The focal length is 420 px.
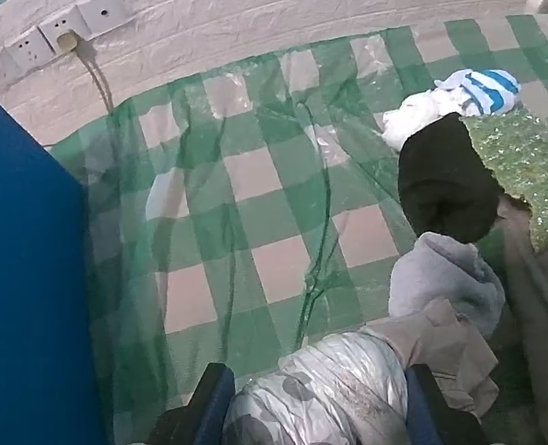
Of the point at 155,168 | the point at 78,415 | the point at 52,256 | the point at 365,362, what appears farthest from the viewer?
the point at 155,168

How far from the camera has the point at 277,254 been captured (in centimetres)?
23.1

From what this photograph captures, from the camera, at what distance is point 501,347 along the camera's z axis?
0.599ft

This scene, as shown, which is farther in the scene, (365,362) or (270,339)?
(270,339)

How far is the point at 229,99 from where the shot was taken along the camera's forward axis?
0.287 m

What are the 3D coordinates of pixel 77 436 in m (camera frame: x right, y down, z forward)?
(-0.096, 0.098, 0.164)

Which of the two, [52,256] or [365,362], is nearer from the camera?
[365,362]

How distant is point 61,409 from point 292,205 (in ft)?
0.552

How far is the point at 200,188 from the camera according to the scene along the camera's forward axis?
258mm

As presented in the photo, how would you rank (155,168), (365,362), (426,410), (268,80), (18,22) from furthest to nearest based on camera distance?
(18,22), (268,80), (155,168), (365,362), (426,410)

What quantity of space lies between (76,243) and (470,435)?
9.52 inches

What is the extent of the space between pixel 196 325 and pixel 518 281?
0.167 meters

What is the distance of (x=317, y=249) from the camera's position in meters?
0.230

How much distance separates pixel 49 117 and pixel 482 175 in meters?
0.876

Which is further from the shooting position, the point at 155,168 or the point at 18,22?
the point at 18,22

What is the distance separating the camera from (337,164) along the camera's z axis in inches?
10.06

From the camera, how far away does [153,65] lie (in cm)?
75.9

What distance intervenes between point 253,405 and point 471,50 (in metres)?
0.297

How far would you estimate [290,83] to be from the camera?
0.285m

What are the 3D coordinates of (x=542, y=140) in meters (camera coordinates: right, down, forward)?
(0.151, -0.051, 0.200)

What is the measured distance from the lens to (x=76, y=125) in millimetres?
836

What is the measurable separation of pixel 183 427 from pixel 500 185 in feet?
0.554

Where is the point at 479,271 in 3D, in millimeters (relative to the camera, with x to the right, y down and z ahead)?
(88, 20, 165)
